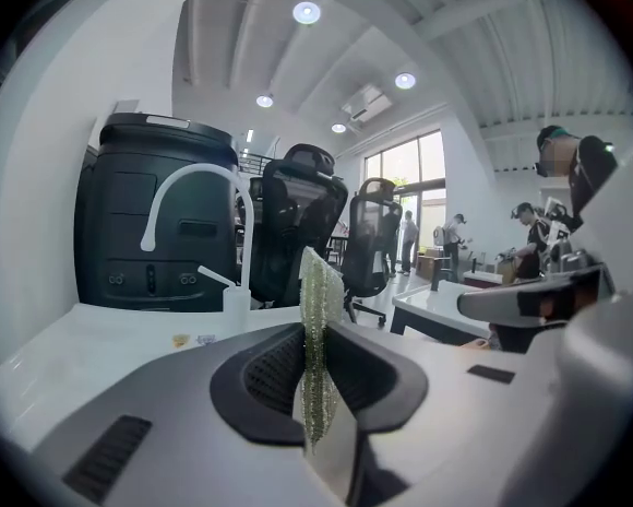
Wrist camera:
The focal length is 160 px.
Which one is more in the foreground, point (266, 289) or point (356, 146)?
In this photo, of point (266, 289) and point (356, 146), the one closer to the camera is point (266, 289).
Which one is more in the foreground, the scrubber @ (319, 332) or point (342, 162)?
In this photo, of the scrubber @ (319, 332) and point (342, 162), the one closer to the camera is the scrubber @ (319, 332).
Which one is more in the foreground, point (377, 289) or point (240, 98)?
In this photo, of point (377, 289) and point (240, 98), the one closer to the camera is point (377, 289).
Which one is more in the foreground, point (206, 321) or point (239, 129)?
In this photo, of point (206, 321) and point (239, 129), the one closer to the camera is point (206, 321).
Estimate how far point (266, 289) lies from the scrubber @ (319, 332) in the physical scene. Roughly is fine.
The distance from the scrubber @ (319, 332) to point (266, 289) is 0.7 m.
